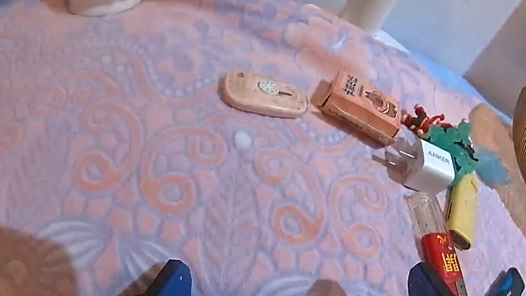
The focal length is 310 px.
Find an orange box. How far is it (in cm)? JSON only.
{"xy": [358, 105], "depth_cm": 20.1}
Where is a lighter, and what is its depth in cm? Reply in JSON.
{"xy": [441, 250], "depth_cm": 16.1}
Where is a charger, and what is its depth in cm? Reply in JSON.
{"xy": [426, 164], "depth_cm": 18.2}
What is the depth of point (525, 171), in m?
0.267
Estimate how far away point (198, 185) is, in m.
0.139
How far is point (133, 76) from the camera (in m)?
0.160
